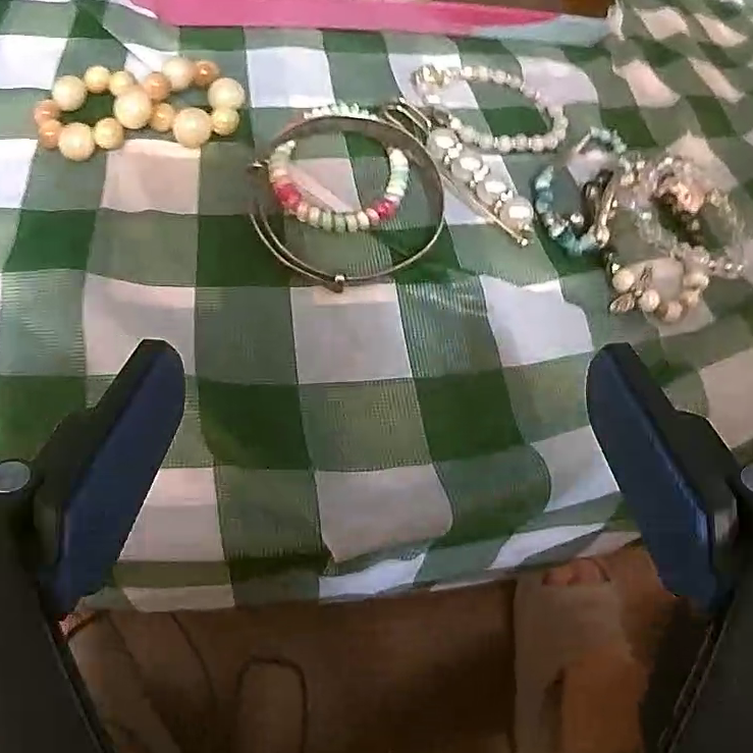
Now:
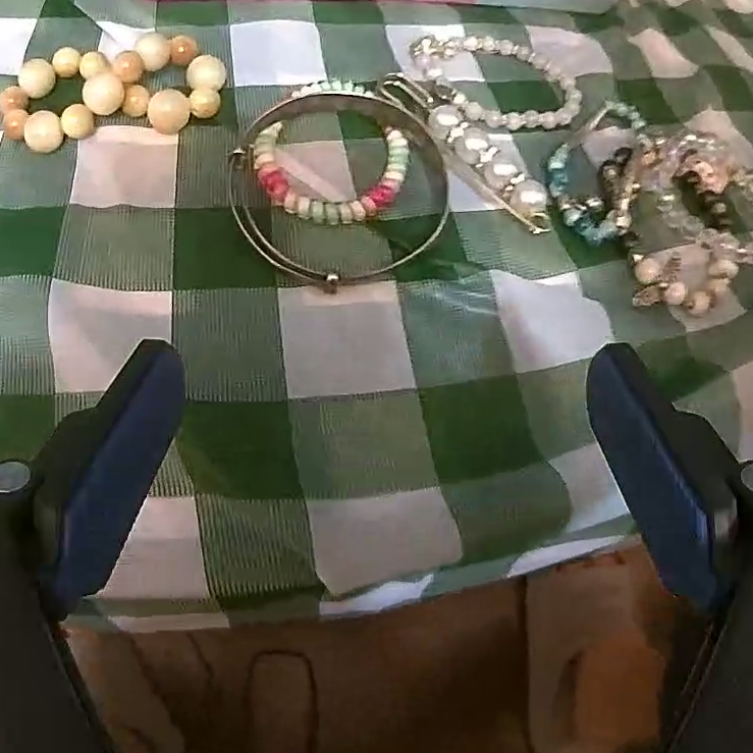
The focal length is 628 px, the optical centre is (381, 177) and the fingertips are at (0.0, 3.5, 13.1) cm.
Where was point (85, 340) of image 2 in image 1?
[116, 329]
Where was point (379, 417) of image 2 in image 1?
[379, 401]
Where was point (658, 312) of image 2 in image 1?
[633, 317]
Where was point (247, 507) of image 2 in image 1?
[260, 477]
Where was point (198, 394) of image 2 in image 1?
[217, 377]
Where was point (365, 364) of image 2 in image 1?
[367, 355]
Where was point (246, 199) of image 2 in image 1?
[262, 208]
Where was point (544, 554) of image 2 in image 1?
[531, 541]
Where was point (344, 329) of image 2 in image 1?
[349, 325]
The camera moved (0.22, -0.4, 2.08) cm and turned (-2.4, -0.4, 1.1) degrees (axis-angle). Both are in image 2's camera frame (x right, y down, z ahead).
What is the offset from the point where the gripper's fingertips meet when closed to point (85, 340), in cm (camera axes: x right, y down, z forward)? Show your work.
Match in image 1: (116, 329)
Lens distortion: too large to triangulate
Depth ≈ 13.8 cm
Right of the camera ≈ -7.3 cm
Down from the camera ≈ 4.0 cm
From the fingertips = (right, down, depth) − fingertips = (-7.3, 4.0, 13.8) − (0.0, 3.5, 13.1) = (-7.3, 0.5, 0.7) cm
Is that point where the fingertips would close? no
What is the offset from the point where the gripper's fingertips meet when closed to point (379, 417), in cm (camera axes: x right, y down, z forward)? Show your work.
Match in image 1: (379, 401)
Lens distortion: small
With the camera's turn undone = (379, 401) rotated by (2.4, 0.4, -1.1) degrees = (387, 372)
Disparity in y = 372 − 417 = -45 px
Pixels from centre = 372 − 177 = 195 px
Depth = (focal length × move down − pixels from centre × move ahead) ÷ disparity = (628 × (-0.4) − 195 × 2.08) ÷ (-45) = (-251.2 − 405.6) ÷ (-45) = -656.8 ÷ (-45) = 14.6 cm
Right of the camera ≈ -0.1 cm
Down from the camera ≈ 5.9 cm
From the fingertips = (right, down, depth) − fingertips = (-0.1, 5.9, 14.6) − (0.0, 3.5, 13.1) = (-0.1, 2.4, 1.5) cm
Is that point where the fingertips would close? no
